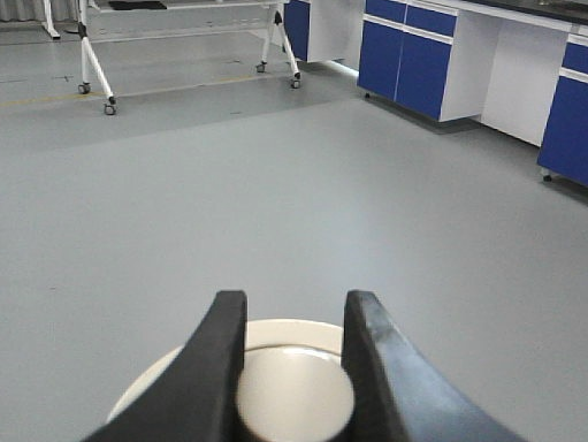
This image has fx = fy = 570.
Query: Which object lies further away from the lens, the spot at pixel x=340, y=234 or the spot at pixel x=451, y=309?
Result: spot at pixel x=340, y=234
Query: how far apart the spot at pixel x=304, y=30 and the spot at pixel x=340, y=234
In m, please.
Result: 2.40
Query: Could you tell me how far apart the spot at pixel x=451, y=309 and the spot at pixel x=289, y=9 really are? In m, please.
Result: 3.05
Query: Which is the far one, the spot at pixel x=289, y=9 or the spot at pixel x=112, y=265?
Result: spot at pixel x=289, y=9
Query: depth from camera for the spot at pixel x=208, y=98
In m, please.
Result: 3.61
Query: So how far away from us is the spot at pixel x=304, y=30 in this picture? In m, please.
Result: 4.10
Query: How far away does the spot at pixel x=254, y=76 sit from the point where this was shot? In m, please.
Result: 4.08
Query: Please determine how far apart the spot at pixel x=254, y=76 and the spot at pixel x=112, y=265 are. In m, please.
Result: 2.47
